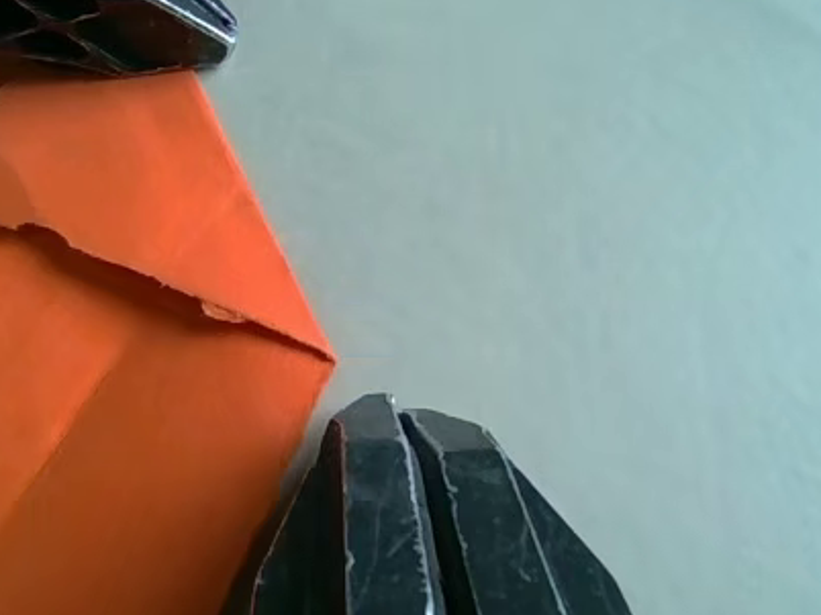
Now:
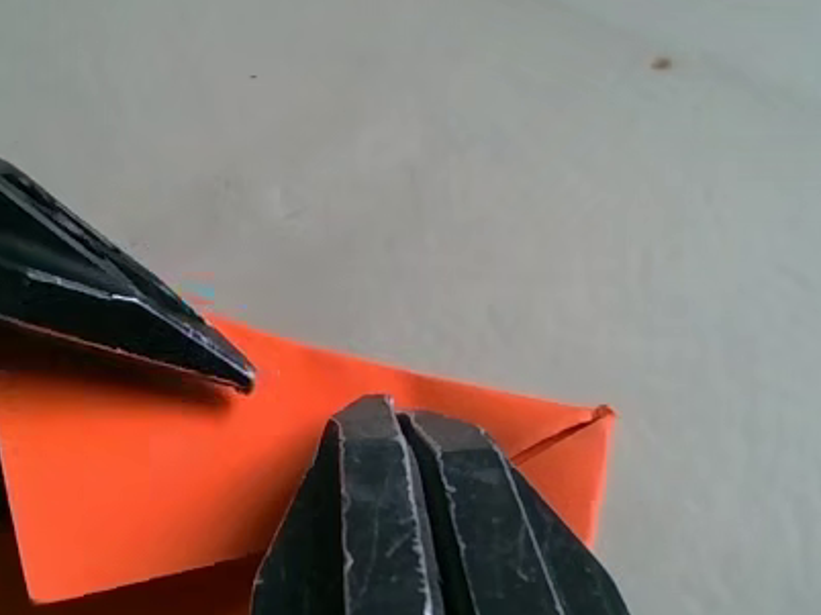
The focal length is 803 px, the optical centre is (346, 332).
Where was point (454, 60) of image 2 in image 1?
out of view
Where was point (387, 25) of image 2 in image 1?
out of view
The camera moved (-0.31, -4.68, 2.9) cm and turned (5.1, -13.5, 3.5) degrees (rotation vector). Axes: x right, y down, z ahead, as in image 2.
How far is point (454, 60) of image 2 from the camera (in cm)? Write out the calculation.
Same point in image 1: out of view, so can't triangulate
Estimated depth ≈ 15.7 cm
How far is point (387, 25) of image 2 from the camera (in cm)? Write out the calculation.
Same point in image 1: out of view, so can't triangulate
Estimated depth ≈ 16.7 cm
